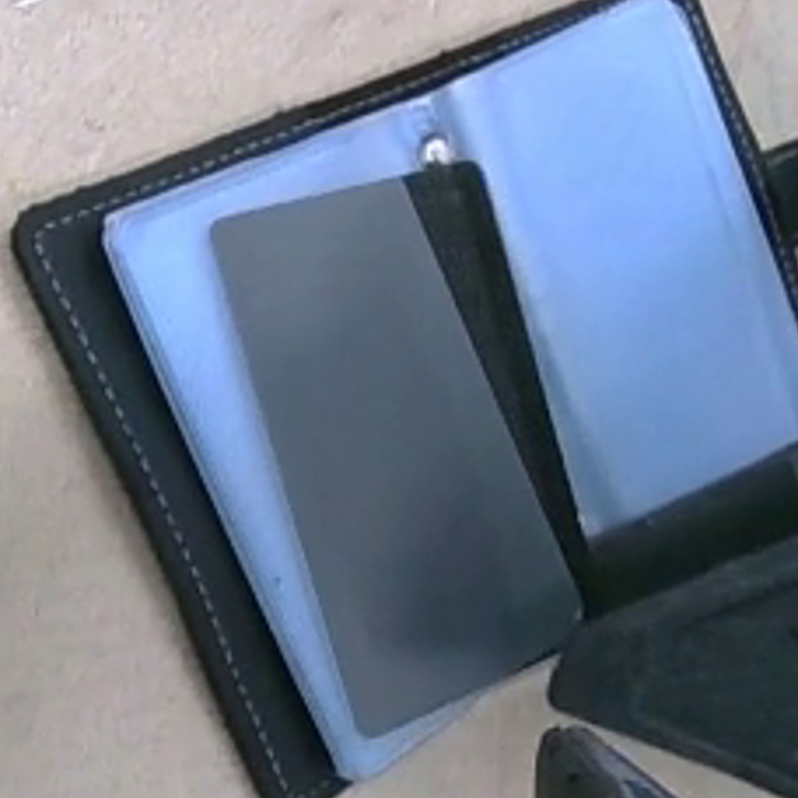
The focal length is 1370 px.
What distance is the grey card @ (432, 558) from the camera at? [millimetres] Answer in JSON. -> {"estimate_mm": 228}
